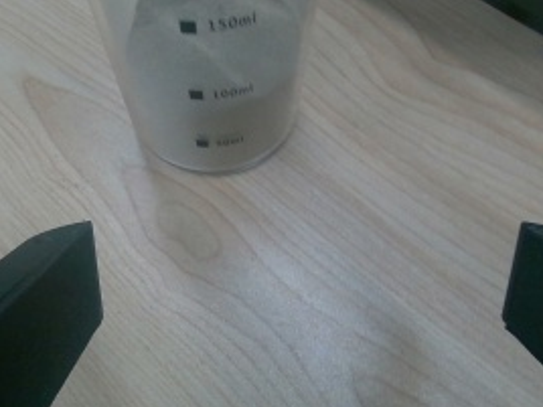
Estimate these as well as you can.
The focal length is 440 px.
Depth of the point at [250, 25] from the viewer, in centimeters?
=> Approximately 9.6 cm.
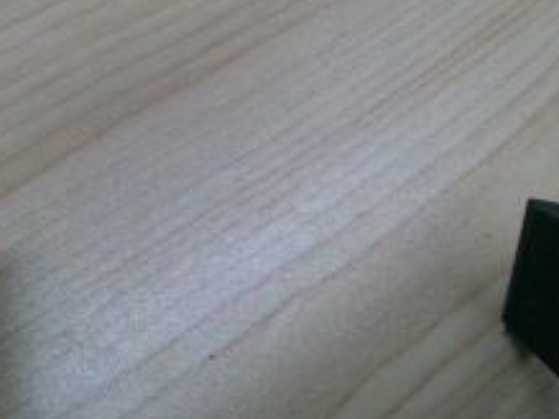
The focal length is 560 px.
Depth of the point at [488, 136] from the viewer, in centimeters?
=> Approximately 14.2 cm.
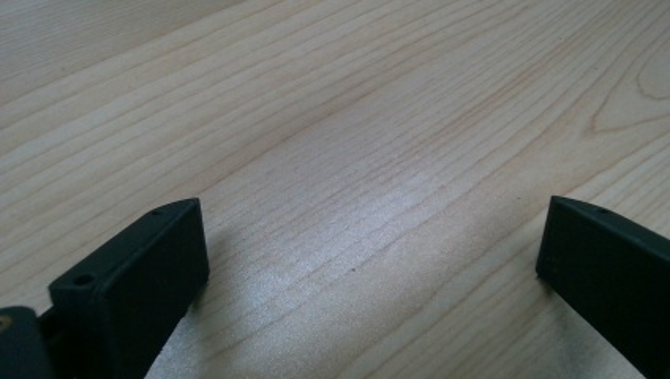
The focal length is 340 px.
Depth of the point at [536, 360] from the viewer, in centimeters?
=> Approximately 9.9 cm.
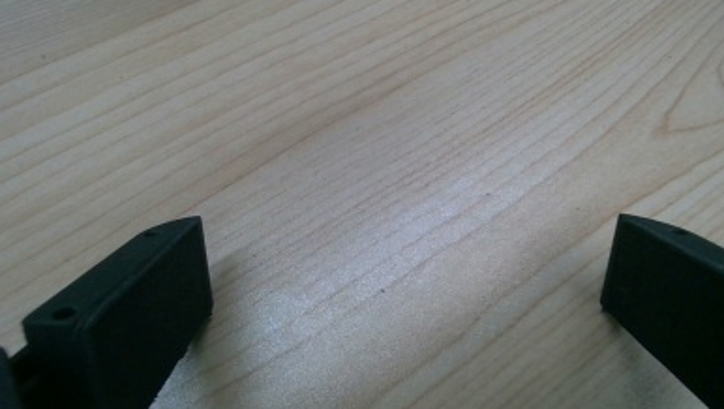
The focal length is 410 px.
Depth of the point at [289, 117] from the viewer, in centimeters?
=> Approximately 14.1 cm.
